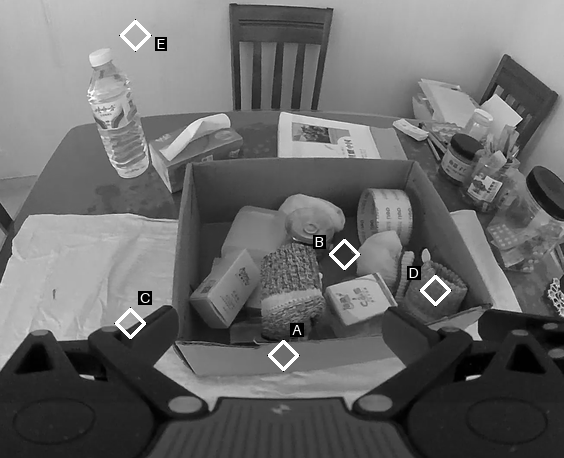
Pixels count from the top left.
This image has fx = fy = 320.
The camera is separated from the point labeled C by 30.6 cm.
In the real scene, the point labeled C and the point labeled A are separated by 18.0 cm, point to point.
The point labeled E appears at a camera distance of 93.8 cm.
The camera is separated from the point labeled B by 38.8 cm.
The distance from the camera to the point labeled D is 28.2 cm.
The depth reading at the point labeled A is 23.1 cm.
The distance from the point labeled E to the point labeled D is 121.7 cm.
